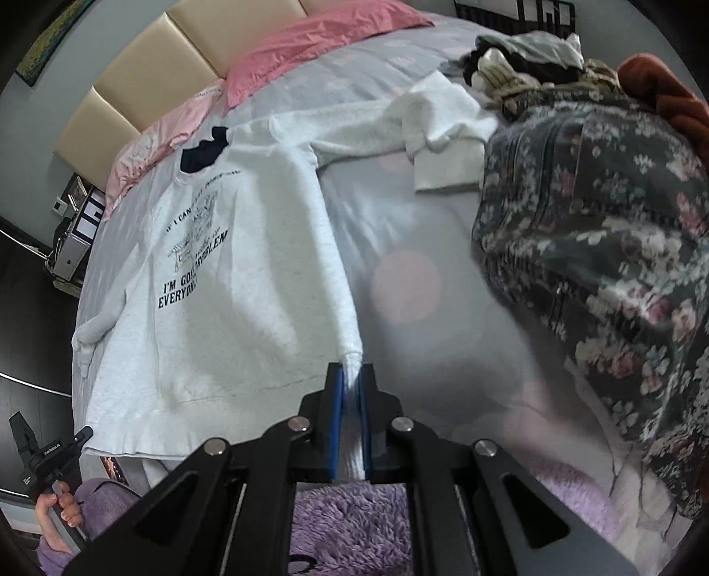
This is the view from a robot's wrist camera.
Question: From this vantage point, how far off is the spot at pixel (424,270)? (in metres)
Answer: Close to 0.250 m.

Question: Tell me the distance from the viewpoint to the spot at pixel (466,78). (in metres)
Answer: Around 0.330 m.

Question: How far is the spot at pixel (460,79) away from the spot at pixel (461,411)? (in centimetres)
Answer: About 51.5 cm, straight-line.

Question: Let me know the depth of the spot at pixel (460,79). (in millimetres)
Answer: Roughly 340 mm.

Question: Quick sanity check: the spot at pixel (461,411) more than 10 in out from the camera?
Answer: no

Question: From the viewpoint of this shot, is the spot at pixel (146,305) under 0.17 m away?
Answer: no

